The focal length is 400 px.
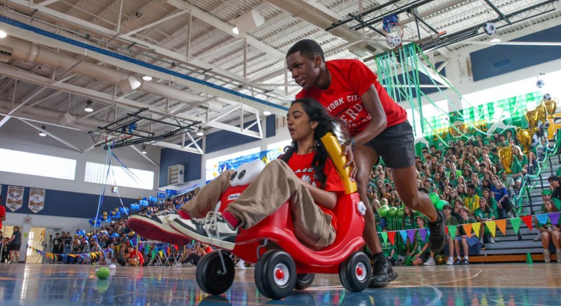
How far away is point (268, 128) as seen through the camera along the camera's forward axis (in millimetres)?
17187

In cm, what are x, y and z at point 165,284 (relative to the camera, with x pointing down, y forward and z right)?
(78, 237, -68)

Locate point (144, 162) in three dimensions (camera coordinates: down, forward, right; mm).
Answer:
(491, 21555, -7310)

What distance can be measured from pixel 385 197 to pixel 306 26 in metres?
5.19

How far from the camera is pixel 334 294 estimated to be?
165cm

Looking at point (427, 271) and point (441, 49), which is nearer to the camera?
point (427, 271)

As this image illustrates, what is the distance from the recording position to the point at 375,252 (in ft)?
7.03

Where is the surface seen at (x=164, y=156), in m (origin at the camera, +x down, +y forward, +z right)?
(0.18, 22.13, -6.38)

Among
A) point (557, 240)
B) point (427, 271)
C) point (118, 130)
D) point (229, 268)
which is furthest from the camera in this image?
point (118, 130)

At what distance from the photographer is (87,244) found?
13819mm

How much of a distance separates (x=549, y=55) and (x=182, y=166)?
53.4 feet

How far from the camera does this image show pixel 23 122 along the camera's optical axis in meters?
17.4

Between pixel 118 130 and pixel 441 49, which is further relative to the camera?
pixel 118 130

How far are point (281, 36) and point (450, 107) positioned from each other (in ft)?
18.0

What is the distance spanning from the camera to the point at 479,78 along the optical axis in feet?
39.1

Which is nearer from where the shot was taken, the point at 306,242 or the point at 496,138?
the point at 306,242

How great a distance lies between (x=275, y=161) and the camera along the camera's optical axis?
148cm

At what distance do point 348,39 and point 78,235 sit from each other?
1218 centimetres

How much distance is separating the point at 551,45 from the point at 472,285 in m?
11.0

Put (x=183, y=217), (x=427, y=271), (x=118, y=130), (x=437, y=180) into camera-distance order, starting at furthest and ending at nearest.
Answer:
(x=118, y=130) → (x=437, y=180) → (x=427, y=271) → (x=183, y=217)

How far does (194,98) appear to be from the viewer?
12805mm

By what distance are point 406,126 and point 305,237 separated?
111cm

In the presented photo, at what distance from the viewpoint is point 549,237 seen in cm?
547
